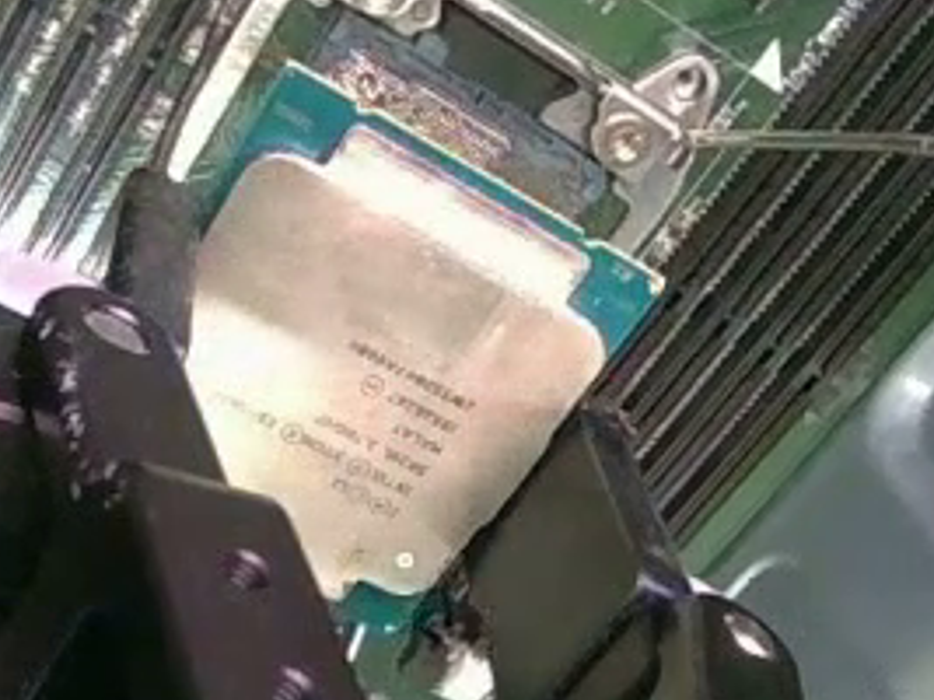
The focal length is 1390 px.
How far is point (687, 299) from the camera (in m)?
0.236
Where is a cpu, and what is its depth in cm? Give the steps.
Location: (393, 351)
Edge pixels: (200, 240), (537, 460)
Apparent size = √((537 - 200)² + (460 - 240)²) = 402 px
Actual size ≈ 4.2 cm
Distance from the camera = focal length × actual size / apparent size = 1390 × 4.2 / 402 = 14.5 cm
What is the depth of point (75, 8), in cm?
21.3
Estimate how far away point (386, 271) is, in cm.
13.6
